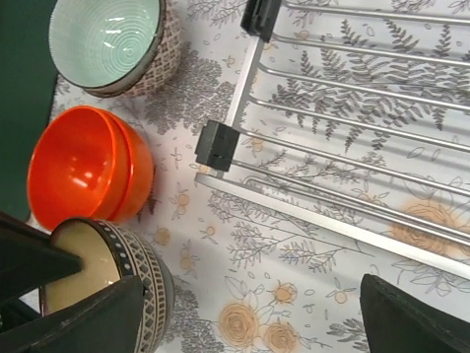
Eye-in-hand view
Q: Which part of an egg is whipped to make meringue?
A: The egg white
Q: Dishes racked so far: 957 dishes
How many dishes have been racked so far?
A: 957 dishes
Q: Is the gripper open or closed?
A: Open
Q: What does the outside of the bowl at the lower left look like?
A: It has bands of small dark patterns on a light background.
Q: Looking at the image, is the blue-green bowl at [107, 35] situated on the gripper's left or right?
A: left
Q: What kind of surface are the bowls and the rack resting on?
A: A patterned, light-coloured cloth or covering
